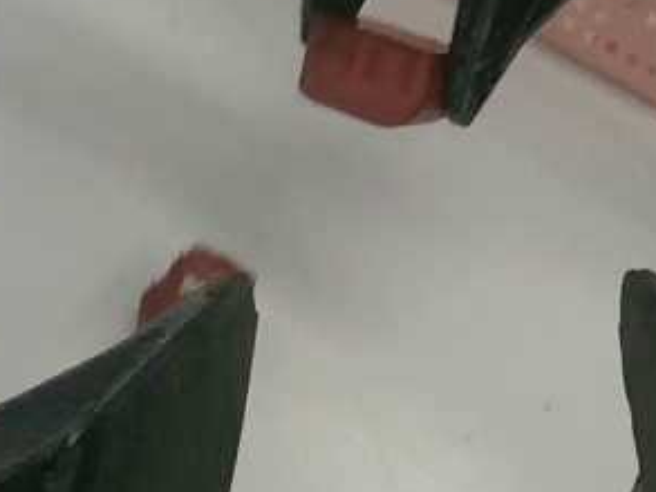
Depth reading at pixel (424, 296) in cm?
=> about 37.8 centimetres
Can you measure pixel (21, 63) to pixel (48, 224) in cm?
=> about 10.1 centimetres
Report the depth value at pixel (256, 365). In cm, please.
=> about 33.5 centimetres
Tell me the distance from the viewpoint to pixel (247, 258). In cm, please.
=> about 37.0 centimetres
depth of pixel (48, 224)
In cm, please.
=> about 35.7 centimetres
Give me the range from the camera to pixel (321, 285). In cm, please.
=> about 36.9 centimetres
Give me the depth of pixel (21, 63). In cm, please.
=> about 41.7 centimetres
